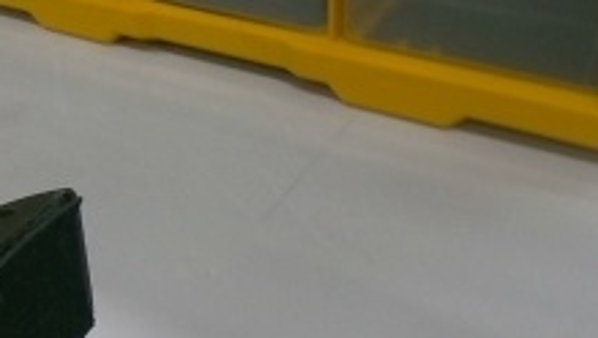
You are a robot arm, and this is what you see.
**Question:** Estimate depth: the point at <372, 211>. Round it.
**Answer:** Somewhere near 0.21 m.

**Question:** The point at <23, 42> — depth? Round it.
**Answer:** Looks like 0.34 m.

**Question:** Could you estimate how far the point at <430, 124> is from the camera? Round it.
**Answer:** Close to 0.26 m.

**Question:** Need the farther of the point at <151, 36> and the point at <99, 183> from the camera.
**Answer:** That's the point at <151, 36>.

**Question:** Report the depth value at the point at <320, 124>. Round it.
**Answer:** Around 0.26 m.

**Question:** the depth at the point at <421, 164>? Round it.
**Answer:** Roughly 0.24 m.

